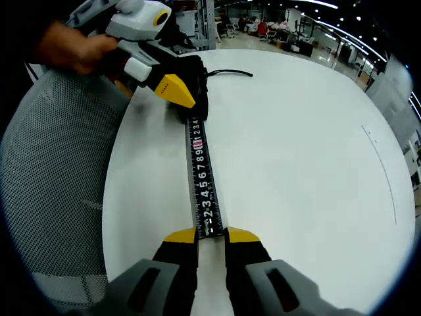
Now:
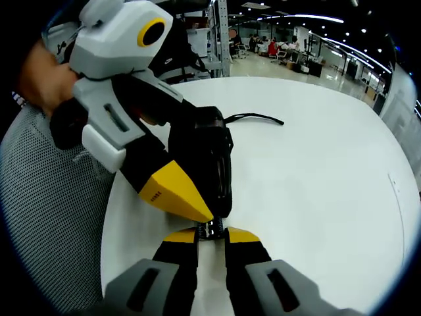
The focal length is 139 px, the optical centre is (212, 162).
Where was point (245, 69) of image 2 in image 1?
[233, 47]
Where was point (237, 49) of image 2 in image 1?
[225, 28]
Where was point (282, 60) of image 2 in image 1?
[272, 40]
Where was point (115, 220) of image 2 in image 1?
[124, 140]
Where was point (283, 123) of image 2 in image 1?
[252, 75]
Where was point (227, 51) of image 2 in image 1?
[214, 30]
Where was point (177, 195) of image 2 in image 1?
[176, 85]
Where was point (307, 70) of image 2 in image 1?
[297, 49]
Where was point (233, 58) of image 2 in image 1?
[221, 38]
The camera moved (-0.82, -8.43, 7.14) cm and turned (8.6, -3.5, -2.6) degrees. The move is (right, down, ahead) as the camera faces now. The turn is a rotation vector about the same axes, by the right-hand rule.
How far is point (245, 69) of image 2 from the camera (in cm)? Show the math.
Same point in image 1: (233, 47)
Lens distortion: too large to triangulate
Estimated depth ≈ 269.6 cm
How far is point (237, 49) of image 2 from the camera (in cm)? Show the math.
Same point in image 1: (225, 28)
Lens distortion: too large to triangulate
Estimated depth ≈ 330.6 cm
